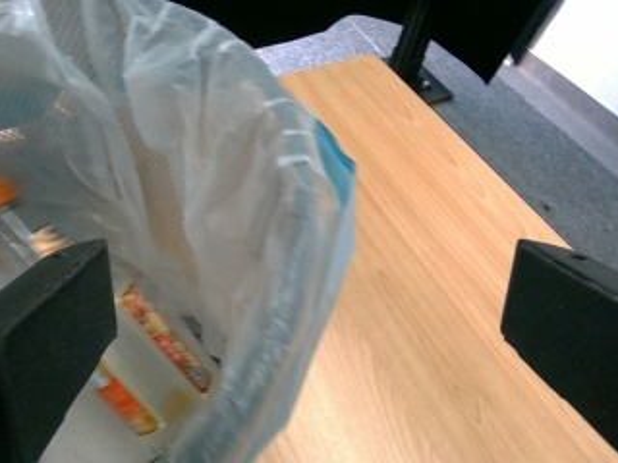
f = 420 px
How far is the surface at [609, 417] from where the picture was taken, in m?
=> 0.076 metres.
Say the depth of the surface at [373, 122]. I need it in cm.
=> 57.1 centimetres.
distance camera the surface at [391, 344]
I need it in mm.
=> 394 millimetres.
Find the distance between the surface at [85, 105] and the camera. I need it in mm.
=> 213 millimetres.
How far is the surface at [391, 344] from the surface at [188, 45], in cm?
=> 31.4 centimetres.
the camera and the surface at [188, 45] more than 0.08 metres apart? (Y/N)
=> Y.
